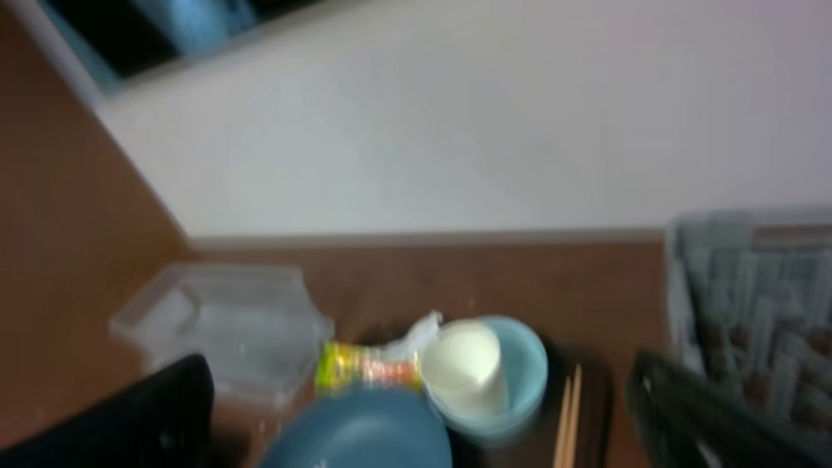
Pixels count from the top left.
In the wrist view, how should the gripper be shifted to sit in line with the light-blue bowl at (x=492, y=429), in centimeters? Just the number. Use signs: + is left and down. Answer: -7.2, +25.5
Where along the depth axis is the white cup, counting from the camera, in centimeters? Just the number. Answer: 39.2
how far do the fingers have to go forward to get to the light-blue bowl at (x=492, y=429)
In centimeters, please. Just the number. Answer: 20.5
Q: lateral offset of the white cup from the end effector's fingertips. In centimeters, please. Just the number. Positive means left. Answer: -4.4
